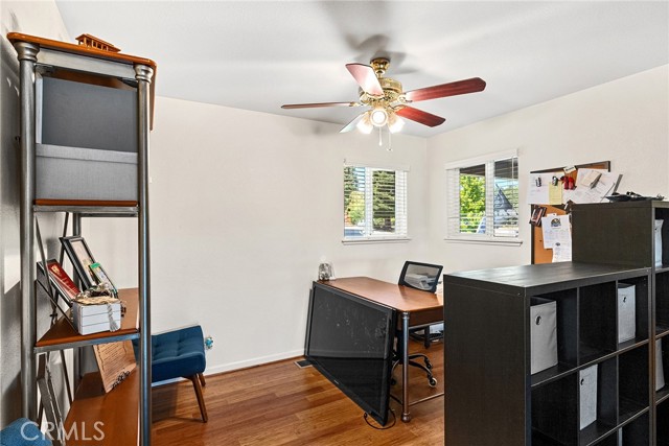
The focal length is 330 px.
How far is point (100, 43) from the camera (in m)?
1.182
